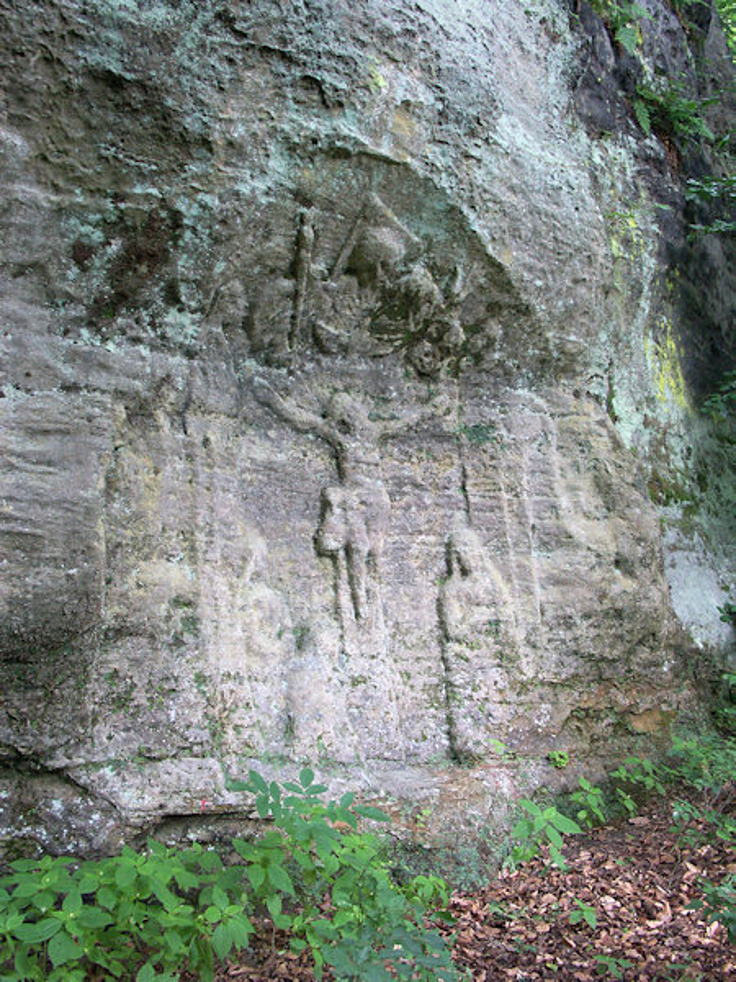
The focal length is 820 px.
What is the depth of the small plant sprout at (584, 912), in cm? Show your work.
Edge pixels: (577, 899), (577, 925)
Physical span ≈ 11.5 cm
Span in pixels = 925 - 899 = 26 px
Depth = focal length · physical span / span in pixels = 820 · 11.5 / 26 = 362.7 cm
